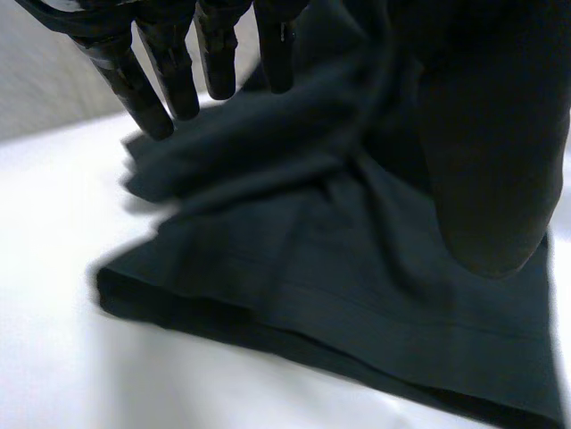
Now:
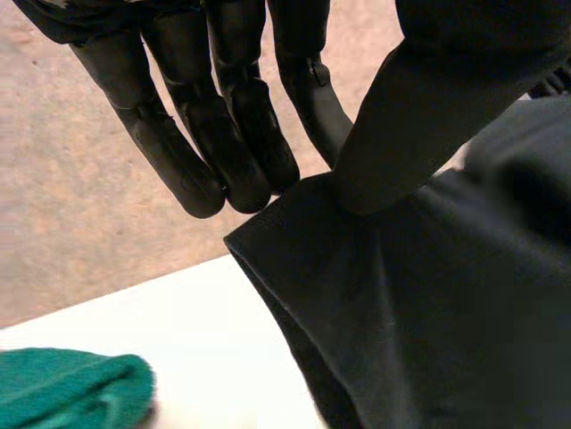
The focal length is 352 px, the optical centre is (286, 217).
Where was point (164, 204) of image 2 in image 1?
out of view
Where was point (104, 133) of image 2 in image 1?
out of view
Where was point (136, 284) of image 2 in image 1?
out of view
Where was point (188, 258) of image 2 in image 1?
[18, 128]
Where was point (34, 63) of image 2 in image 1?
out of view
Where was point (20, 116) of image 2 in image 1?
out of view
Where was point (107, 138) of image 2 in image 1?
out of view
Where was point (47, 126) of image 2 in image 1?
out of view
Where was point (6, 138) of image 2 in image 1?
out of view
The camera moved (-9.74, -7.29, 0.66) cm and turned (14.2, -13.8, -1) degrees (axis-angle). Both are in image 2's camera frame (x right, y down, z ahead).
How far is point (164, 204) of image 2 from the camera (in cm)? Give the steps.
Same point in image 1: out of view, so can't triangulate
Depth ~ 61.3 cm
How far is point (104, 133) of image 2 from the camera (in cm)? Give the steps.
Same point in image 1: out of view, so can't triangulate
Depth ~ 55.1 cm
